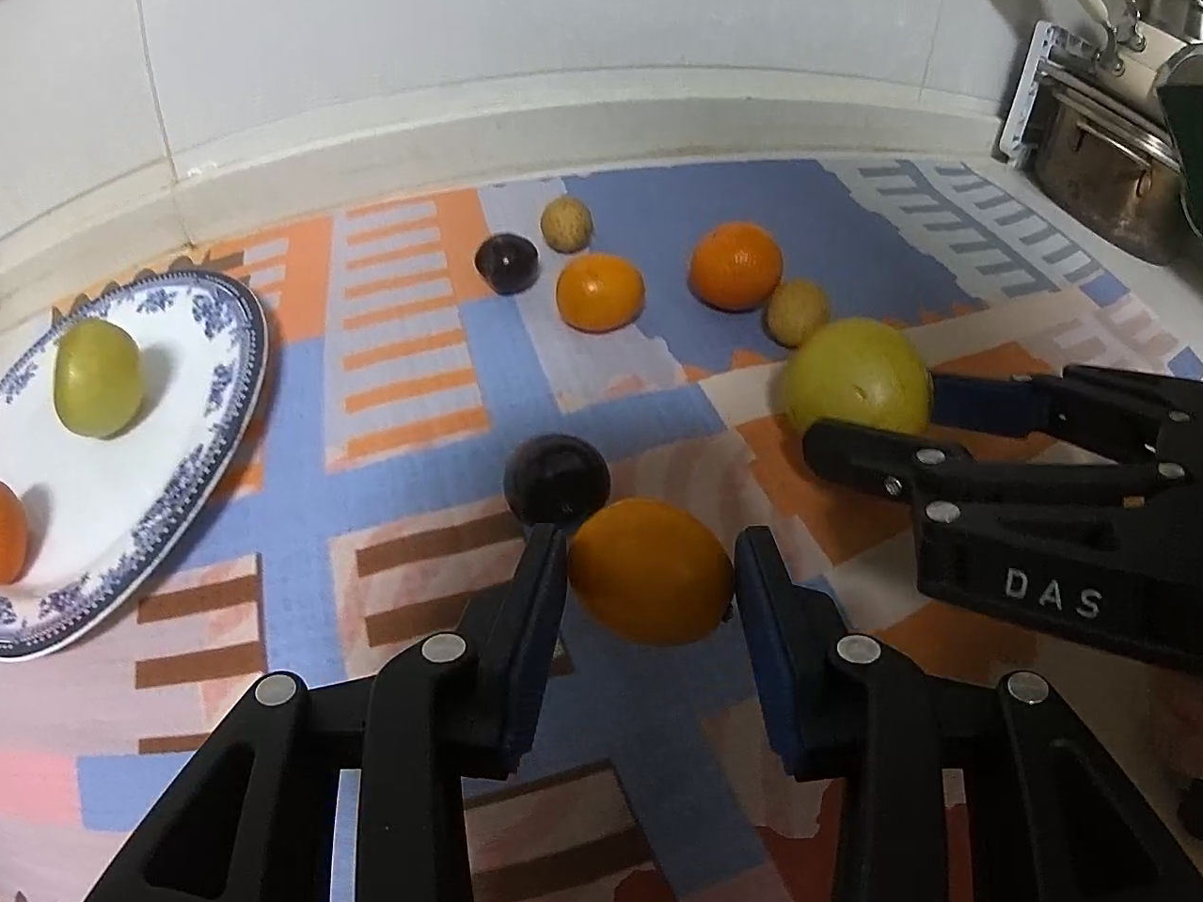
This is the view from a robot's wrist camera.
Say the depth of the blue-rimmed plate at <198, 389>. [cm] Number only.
18.7

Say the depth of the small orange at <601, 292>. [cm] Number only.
22.2

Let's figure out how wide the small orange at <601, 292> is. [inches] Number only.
1.4

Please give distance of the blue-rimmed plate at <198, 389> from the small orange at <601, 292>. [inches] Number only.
6.9

